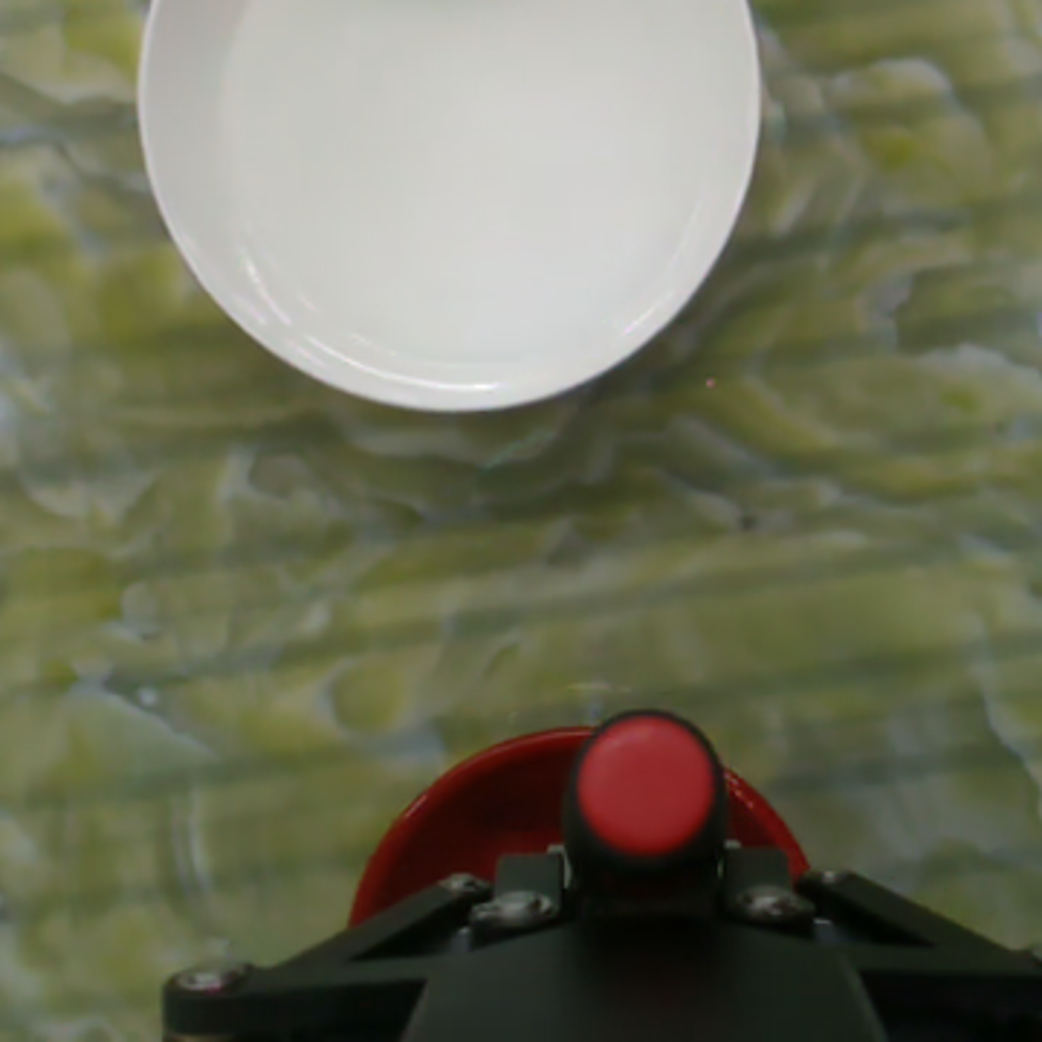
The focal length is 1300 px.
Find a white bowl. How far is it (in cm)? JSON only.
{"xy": [450, 169], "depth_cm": 44.6}
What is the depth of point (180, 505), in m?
0.48
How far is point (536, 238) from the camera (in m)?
0.45
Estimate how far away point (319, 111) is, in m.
0.44
